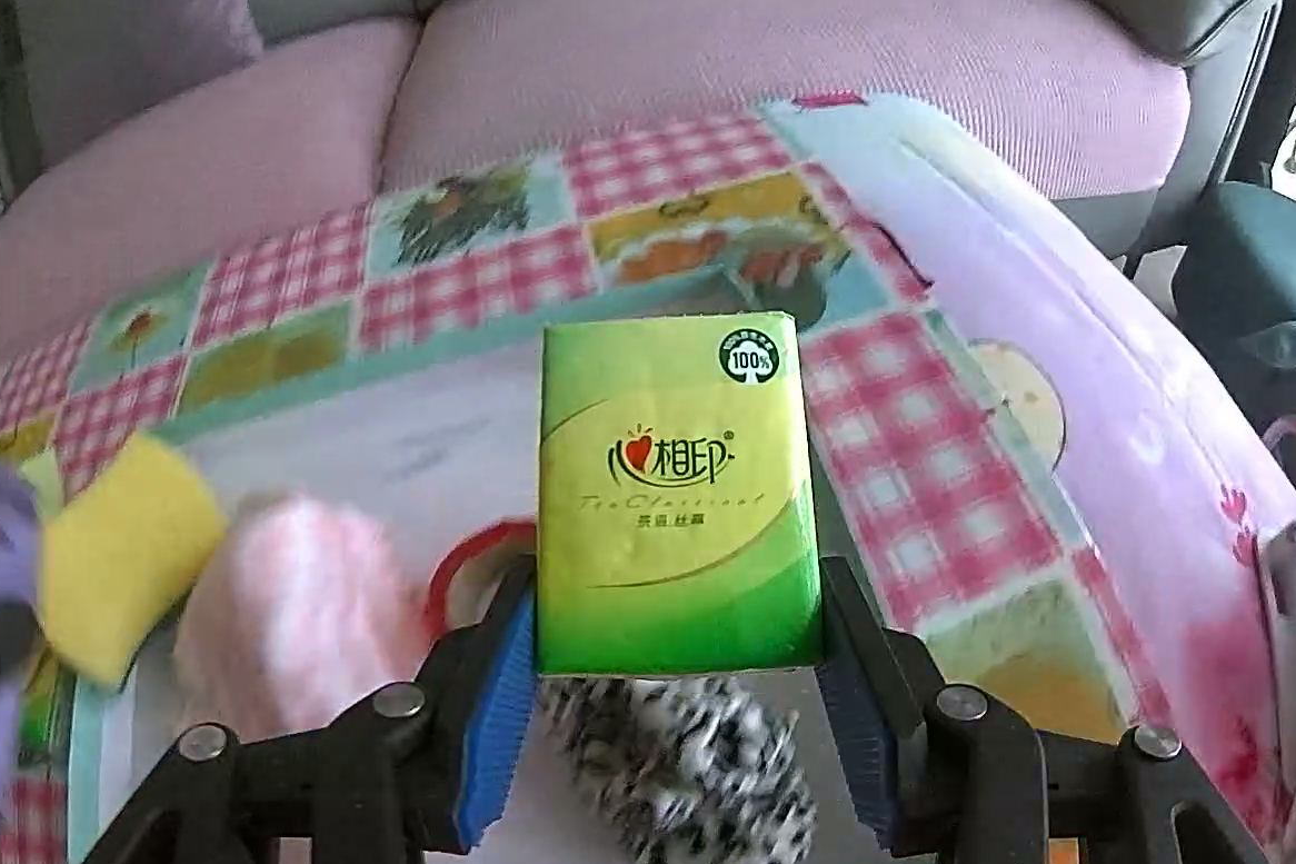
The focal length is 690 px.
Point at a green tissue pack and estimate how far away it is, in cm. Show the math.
Pixel: (677, 487)
Opposite edges: (662, 317), (680, 673)
Apparent span = √((680 − 662)² + (673 − 317)²) = 356 px
Actual span ≈ 6.2 cm
Depth = focal length × actual span ÷ apparent span = 690 × 6.2 ÷ 356 = 12.0 cm
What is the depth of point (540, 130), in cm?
45.8
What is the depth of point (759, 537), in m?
0.109
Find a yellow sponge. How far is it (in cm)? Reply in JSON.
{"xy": [121, 554], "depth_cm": 19.7}
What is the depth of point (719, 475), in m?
0.112
